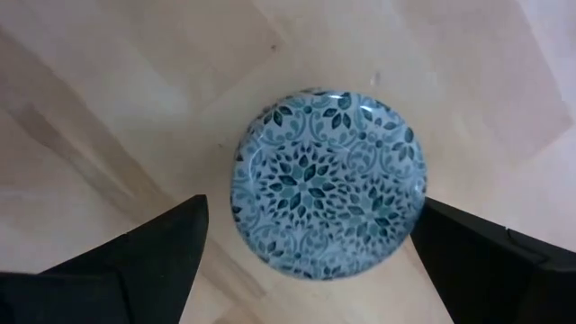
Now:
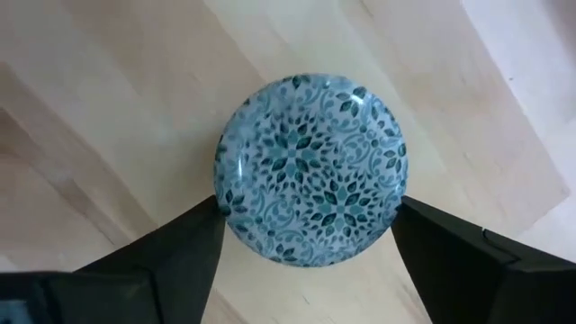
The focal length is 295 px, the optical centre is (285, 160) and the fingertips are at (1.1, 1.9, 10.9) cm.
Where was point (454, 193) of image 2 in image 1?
[456, 126]
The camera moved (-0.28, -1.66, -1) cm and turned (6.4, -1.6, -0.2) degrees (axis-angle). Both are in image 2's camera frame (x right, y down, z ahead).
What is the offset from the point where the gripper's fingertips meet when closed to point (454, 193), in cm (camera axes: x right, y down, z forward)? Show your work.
Match in image 1: (456, 126)
Lens distortion: small
Without the rotation = (456, 126) rotated by (-6.4, 1.6, 0.2) degrees = (466, 159)
Shift in y = 159 - 193 = -34 px
Pixels from centre = 159 - 160 = -1 px
Depth = (focal length * move down - pixels from centre * move ahead) / shift = (295 * (-1.66) - (-1) * (-1)) / (-34) = (-489.7 - 1) / (-34) = -490.7 / (-34) = 14.4 cm
Right of the camera ≈ 8.4 cm
Down from the camera ≈ 1.7 cm
From the fingertips = (right, down, depth) - fingertips = (8.4, 1.7, 14.4) - (1.1, 1.9, 10.9) = (7.3, -0.2, 3.5) cm
Between the fingers? no
